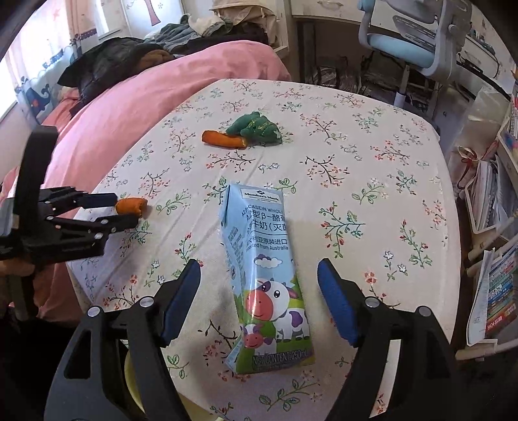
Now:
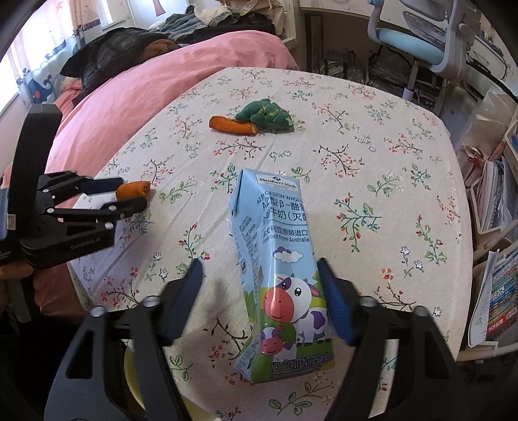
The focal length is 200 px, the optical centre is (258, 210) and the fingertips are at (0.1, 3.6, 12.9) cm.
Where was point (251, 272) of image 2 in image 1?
[239, 277]
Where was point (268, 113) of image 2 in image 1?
[257, 127]
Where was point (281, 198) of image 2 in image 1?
[263, 210]
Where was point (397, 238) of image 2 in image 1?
[380, 244]
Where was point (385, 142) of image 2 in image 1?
[371, 151]
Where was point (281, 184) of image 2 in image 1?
[264, 197]
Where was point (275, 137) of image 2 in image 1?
[264, 150]
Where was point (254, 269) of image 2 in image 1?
[241, 274]
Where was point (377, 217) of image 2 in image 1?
[360, 224]
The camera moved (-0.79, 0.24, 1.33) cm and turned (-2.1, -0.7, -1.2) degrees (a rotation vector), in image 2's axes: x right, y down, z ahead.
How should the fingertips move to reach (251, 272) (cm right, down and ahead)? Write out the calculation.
In image 1: (239, 277)
Lens distortion: small
Corrected for the turn = (239, 277) rotated by (2.1, 0.7, 1.2) degrees = (240, 268)
Disparity in x = 240 − 251 = -11 px
Pixels from centre = 240 − 258 = -18 px
Depth = (focal length × move right − pixels from centre × move ahead) / disparity = (200 × (-0.79) − (-18) × 1.33) / (-11) = (-158 − (-23.94)) / (-11) = -134.06 / (-11) = 12.2 cm
Right of the camera = (x − centre x) × depth / focal length = (251 − 258) × 12.2 / 200 = -0.4 cm
Down from the camera = (y − centre y) × depth / focal length = (272 − 210) × 12.2 / 200 = 3.8 cm
From the fingertips = (right, down, depth) − fingertips = (-0.4, 3.8, 12.2) − (0.1, 3.6, 12.9) = (-0.5, 0.2, -0.7) cm
Between the fingers? yes
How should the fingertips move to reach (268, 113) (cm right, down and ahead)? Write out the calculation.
In image 1: (257, 127)
Lens distortion: small
Corrected for the turn = (257, 127) rotated by (2.1, 0.7, 1.2) degrees = (261, 118)
Disparity in x = 261 − 268 = -7 px, too small to triangulate
Estimated depth ≈ 21.4 cm
Right of the camera ≈ 1.3 cm
Down from the camera ≈ -11.3 cm
From the fingertips = (right, down, depth) − fingertips = (1.3, -11.3, 21.4) − (0.1, 3.6, 12.9) = (1.2, -14.9, 8.5) cm
Between the fingers? no
